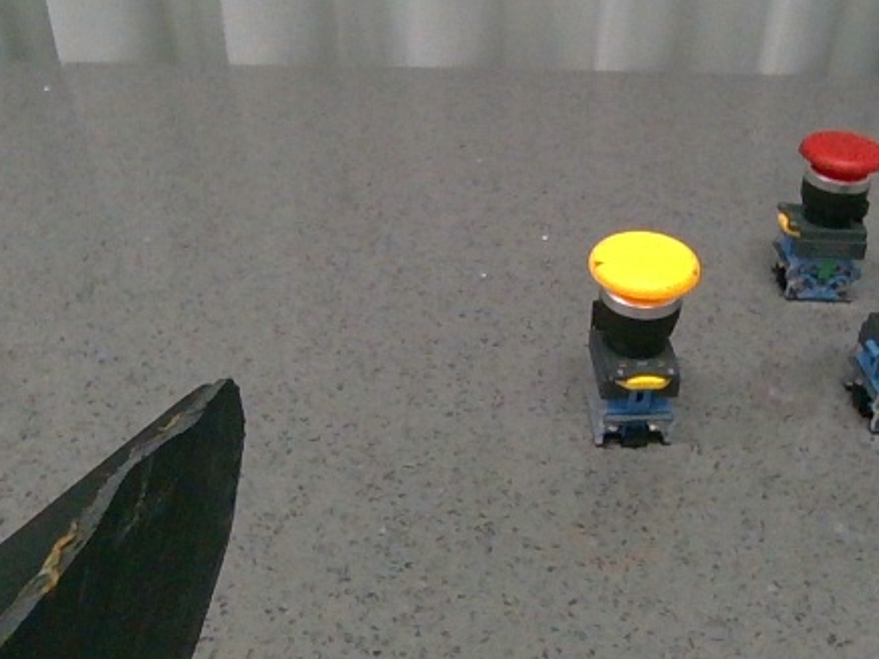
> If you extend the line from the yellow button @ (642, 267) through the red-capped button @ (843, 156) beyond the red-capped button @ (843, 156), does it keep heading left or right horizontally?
right
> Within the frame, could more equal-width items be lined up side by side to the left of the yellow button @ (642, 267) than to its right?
yes
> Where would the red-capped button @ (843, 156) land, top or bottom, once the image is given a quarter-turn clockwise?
bottom
